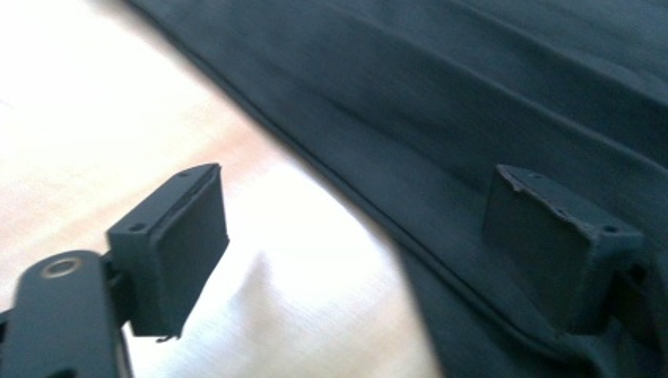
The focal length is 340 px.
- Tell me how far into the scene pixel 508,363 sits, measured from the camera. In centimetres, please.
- about 9.5 centimetres
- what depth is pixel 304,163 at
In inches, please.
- about 5.4 inches
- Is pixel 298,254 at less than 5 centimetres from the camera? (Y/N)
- N
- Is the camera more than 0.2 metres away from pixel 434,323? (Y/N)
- N
